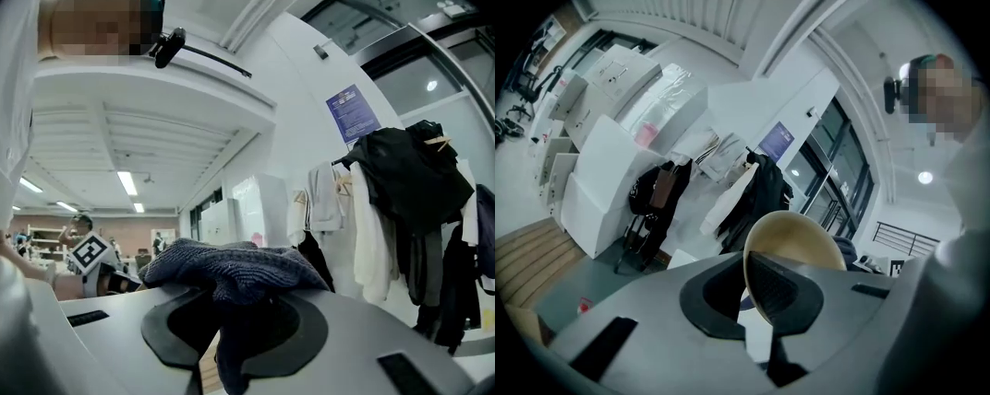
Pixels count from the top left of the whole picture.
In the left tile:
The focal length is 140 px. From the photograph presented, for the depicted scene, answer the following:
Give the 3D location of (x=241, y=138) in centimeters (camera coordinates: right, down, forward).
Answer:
(-8.0, -86.3, 196.0)

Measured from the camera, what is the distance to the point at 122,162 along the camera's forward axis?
77.43 inches

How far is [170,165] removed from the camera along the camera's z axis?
249.9cm

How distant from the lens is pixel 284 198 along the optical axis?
132.8 centimetres

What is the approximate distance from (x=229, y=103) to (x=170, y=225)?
4.40 metres

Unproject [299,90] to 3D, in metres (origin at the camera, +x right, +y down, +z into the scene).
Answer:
(0.567, -1.154, 1.259)

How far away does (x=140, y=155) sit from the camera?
198.1cm

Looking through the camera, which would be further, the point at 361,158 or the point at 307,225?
the point at 307,225

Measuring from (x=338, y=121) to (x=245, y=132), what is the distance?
1.24m

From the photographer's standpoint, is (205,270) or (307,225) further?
(307,225)

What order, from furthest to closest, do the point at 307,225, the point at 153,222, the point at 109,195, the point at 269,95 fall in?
the point at 153,222 → the point at 109,195 → the point at 269,95 → the point at 307,225

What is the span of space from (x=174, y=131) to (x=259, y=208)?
63.78 inches

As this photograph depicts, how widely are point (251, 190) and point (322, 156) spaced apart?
0.67 m

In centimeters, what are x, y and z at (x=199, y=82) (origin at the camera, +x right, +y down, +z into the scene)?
(-41.9, -108.3, 105.5)

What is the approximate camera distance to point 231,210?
1446mm

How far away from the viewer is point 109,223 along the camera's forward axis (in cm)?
320.5

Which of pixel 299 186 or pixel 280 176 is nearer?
pixel 299 186

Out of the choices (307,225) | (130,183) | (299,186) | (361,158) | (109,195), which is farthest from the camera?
(109,195)

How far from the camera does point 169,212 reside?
4.20 meters

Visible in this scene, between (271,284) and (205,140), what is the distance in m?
2.29

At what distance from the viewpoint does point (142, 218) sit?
3.88 metres

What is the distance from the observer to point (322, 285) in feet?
0.24

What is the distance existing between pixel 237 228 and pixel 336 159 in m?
1.10
